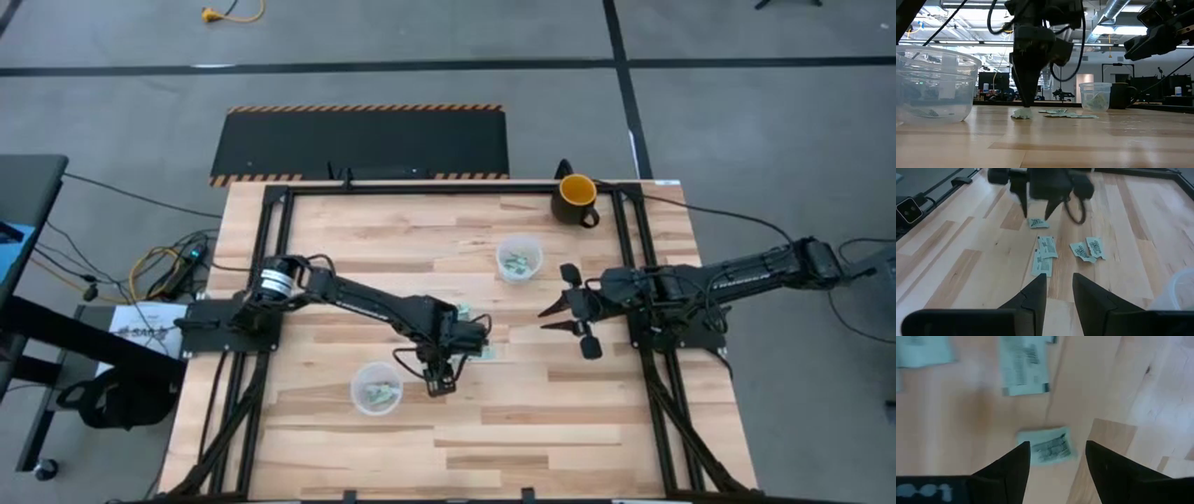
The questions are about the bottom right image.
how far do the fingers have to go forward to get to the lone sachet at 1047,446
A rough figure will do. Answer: Roughly 2 centimetres
